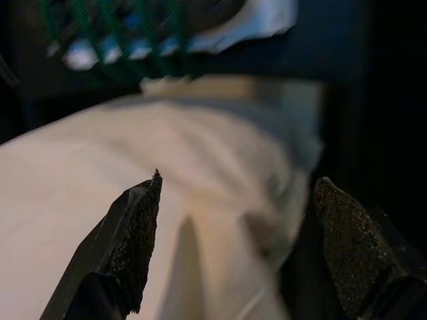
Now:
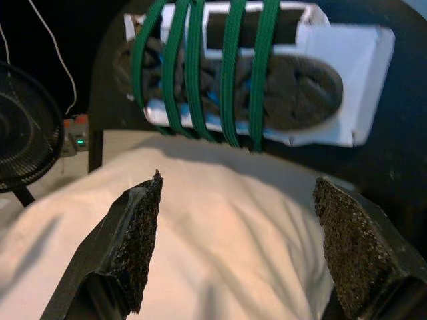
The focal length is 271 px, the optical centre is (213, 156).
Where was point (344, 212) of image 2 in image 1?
on the gripper
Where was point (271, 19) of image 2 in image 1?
out of view
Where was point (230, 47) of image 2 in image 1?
out of view
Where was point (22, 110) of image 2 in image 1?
out of view
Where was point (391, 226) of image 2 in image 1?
on the gripper
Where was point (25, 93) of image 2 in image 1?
out of view
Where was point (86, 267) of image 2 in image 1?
on the gripper
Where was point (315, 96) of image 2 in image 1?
out of view
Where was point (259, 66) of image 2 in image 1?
out of view
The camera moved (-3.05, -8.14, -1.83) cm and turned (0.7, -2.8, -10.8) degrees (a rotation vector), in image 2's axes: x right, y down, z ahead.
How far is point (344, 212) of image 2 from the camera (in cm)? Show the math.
Same point in image 1: it moves with the camera, so can't triangulate
Depth by eye: about 8.7 cm
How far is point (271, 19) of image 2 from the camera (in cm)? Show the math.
Same point in image 1: out of view, so can't triangulate
Depth by eye: about 20.9 cm
